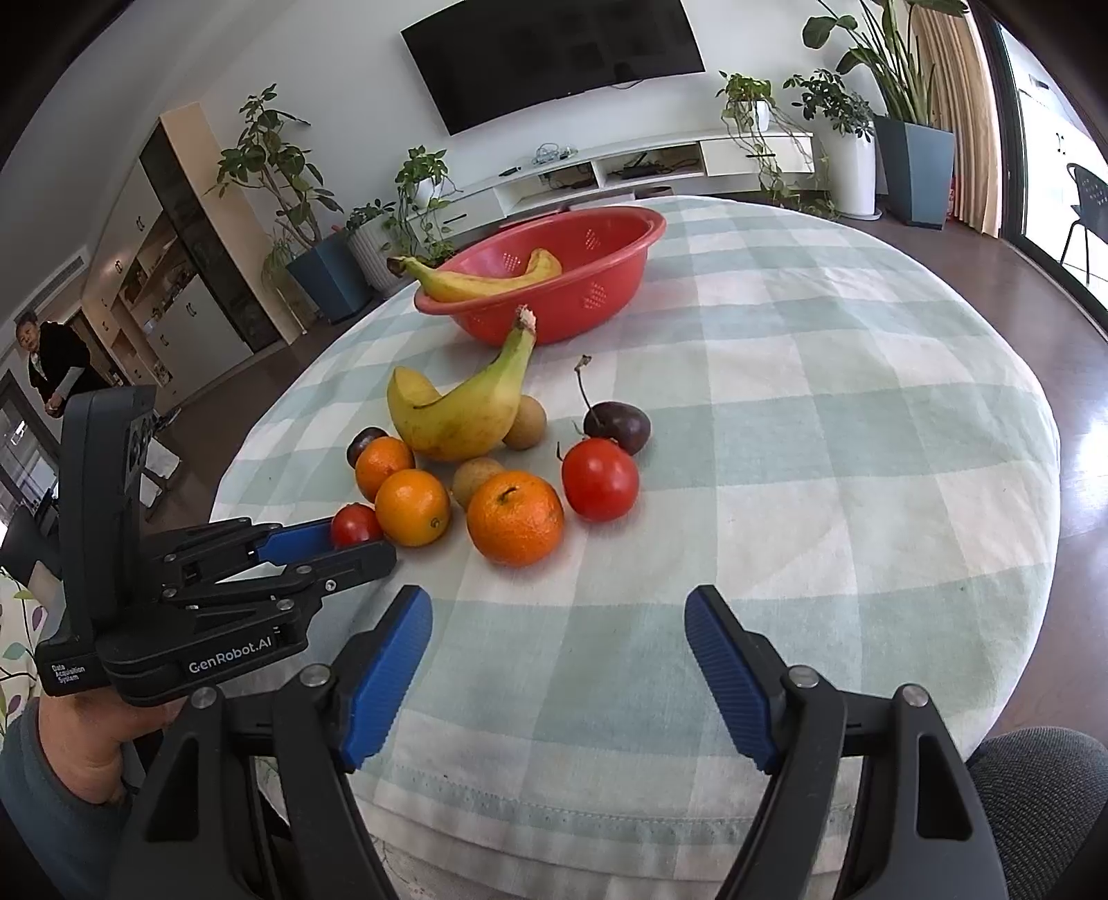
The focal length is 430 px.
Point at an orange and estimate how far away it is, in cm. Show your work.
Pixel: (513, 517)
Edge pixels: (470, 535), (560, 502)
Apparent size = sqrt((560 - 470)^2 + (535 - 502)^2) = 96 px
True size: about 3.6 cm
Distance from the camera = focal length * true size / apparent size = 430 * 3.6 / 96 = 16.1 cm
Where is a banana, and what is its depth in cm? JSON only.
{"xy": [459, 426], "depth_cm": 17.8}
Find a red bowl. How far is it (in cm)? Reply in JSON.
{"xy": [602, 245], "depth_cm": 32.2}
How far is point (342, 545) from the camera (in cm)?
18.0
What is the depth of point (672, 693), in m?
0.117
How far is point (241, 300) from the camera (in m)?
2.387
